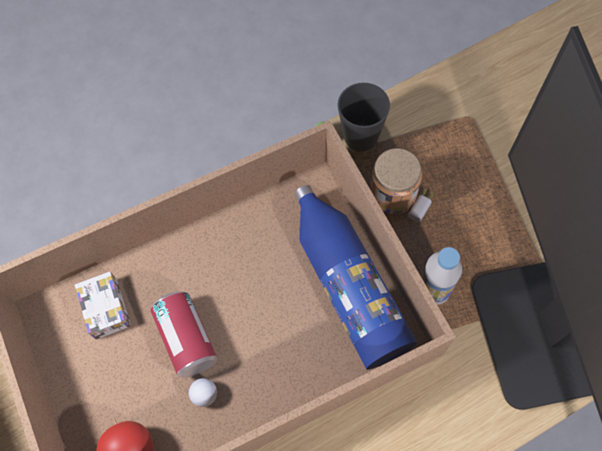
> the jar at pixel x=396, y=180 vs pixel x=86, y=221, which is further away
Pixel x=86, y=221.
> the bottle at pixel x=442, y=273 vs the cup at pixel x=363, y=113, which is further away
The cup.
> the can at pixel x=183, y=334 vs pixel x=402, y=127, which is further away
Pixel x=402, y=127.
